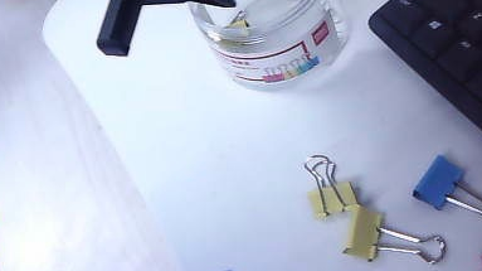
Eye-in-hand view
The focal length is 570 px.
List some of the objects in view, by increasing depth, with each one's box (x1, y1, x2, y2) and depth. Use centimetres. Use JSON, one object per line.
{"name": "yellow binder clip", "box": [344, 205, 446, 265], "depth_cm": 31.6}
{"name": "yellow binder clip", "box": [303, 155, 357, 218], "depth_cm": 33.8}

